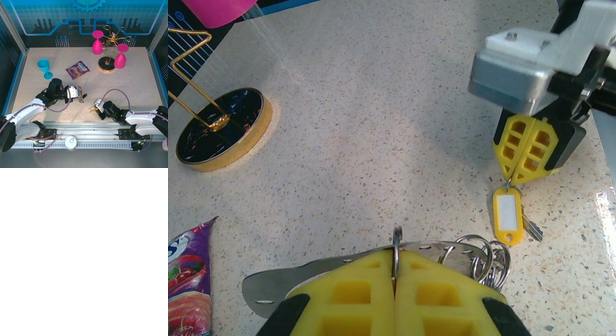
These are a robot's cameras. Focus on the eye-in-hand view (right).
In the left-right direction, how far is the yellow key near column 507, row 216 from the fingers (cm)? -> 9.3 cm to the right, more or less.
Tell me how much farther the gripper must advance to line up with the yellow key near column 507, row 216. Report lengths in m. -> That'd be 0.119 m.
